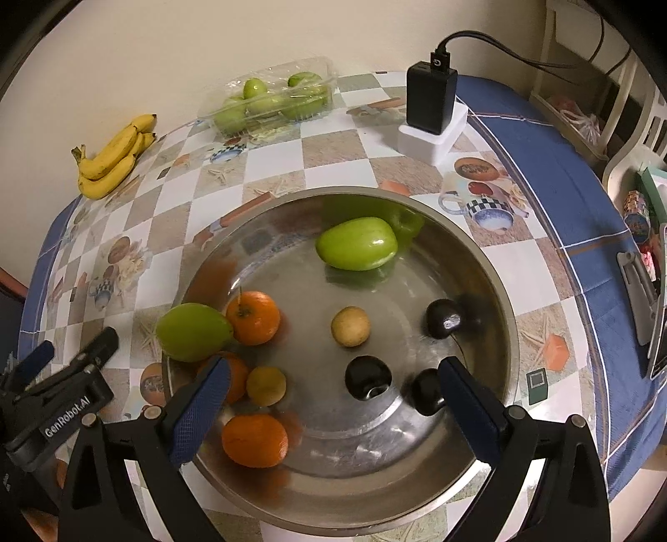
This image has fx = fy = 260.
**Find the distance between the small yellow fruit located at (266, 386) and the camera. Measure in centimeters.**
14.6

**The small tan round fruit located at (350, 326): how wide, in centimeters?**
2.4

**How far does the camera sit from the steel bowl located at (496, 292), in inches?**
5.3

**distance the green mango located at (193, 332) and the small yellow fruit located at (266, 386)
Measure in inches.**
2.2

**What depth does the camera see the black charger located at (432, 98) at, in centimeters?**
16.6

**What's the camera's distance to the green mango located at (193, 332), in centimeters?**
13.4

